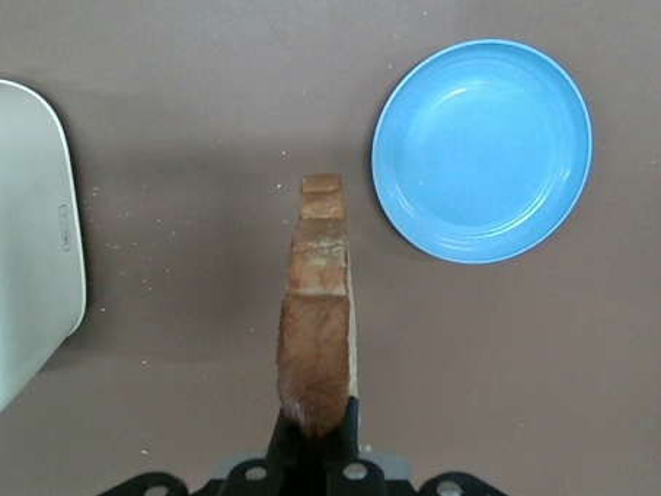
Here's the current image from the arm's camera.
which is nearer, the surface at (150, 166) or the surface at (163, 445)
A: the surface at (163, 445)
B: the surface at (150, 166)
B
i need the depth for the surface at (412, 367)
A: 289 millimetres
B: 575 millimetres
B
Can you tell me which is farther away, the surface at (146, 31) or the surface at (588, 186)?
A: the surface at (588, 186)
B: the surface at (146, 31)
A
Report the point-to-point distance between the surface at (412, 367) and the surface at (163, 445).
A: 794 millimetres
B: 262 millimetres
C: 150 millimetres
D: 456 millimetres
B
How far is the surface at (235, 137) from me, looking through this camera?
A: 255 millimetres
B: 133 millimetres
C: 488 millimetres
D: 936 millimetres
C
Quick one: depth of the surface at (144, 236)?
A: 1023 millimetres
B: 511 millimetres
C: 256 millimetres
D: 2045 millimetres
B
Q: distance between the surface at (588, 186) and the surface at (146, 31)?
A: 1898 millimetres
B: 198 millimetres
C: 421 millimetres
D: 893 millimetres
C
